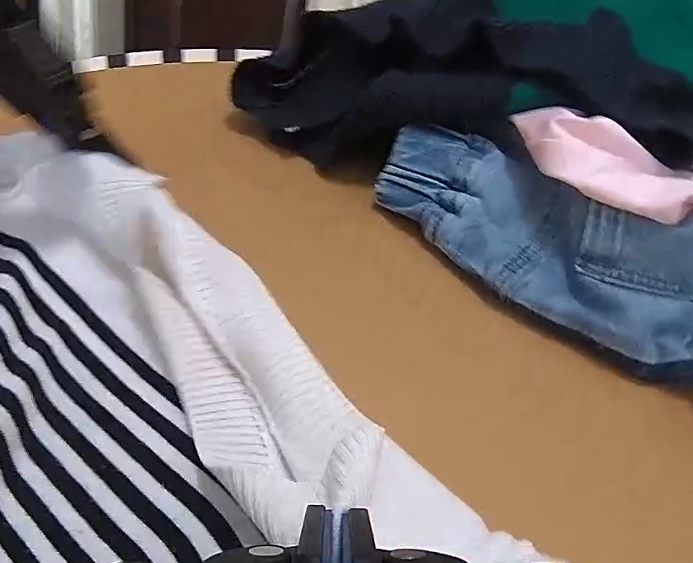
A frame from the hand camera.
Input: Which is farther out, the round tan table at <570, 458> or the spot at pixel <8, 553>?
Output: round tan table at <570, 458>
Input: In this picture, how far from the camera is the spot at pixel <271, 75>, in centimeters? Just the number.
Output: 38.9
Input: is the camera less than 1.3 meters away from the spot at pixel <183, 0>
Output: No
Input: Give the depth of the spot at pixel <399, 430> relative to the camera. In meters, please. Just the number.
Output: 0.224
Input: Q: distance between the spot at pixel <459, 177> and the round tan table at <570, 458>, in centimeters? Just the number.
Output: 15.7
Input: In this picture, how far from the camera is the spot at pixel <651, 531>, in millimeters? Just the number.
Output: 206
